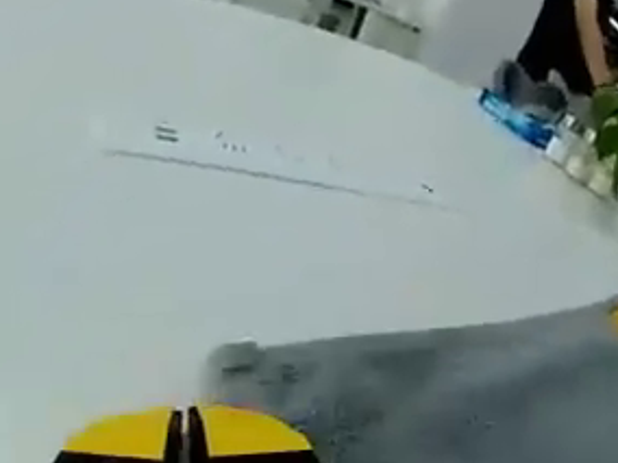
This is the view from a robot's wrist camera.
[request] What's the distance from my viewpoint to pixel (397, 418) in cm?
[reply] 14.9 cm.
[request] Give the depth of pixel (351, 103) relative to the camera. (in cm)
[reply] 47.0 cm.
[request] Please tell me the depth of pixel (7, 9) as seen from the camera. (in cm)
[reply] 35.2 cm.
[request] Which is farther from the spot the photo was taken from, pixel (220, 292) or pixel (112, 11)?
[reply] Pixel (112, 11).
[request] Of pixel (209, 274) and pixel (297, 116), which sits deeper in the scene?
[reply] Pixel (297, 116).
